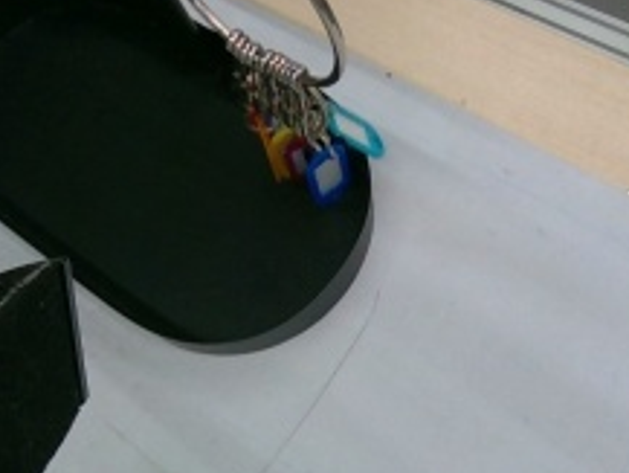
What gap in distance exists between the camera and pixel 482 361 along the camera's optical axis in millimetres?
295

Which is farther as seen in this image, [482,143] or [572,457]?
[482,143]

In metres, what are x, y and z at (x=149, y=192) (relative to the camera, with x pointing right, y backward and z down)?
(-0.093, -0.356, -0.024)

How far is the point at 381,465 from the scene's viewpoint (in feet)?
0.936

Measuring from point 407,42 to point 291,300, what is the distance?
7.06 inches

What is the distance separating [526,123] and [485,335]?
128 millimetres

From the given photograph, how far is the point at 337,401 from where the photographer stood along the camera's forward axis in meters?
0.299

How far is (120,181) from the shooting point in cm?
36.2

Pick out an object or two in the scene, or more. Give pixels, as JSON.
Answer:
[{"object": "large metal ring", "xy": [314, 18]}]

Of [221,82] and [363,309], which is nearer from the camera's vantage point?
[363,309]

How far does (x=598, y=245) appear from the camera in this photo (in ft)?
1.001

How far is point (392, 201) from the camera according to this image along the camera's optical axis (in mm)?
331

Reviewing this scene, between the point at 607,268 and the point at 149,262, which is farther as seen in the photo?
the point at 149,262

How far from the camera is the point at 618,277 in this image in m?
0.298

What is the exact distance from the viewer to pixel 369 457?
0.288 m

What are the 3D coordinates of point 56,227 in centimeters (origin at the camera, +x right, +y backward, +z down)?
(-14.7, -35.9, -0.5)

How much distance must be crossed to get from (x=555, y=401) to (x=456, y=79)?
19.1 cm

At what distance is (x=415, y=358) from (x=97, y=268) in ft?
0.583
